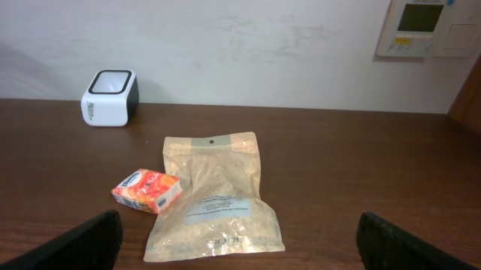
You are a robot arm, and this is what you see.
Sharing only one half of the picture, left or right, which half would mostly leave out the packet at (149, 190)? Right.
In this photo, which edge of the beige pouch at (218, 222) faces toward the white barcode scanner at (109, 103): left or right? Left.
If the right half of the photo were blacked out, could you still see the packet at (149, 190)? Yes.
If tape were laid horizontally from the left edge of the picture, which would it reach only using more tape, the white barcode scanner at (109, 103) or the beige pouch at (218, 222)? The beige pouch.
